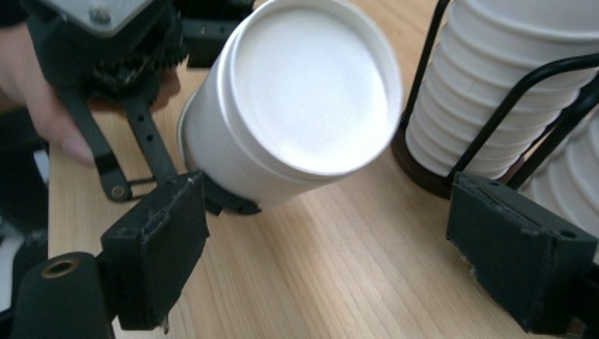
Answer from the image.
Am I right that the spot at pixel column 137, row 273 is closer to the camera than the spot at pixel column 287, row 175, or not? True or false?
True
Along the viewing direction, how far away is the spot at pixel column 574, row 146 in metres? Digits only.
0.143
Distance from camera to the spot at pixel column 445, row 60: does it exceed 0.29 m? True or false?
False
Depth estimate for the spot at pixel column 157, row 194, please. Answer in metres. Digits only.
0.080
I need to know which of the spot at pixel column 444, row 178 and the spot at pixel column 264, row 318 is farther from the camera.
spot at pixel column 444, row 178
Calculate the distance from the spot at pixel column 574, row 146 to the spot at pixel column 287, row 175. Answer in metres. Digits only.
0.135
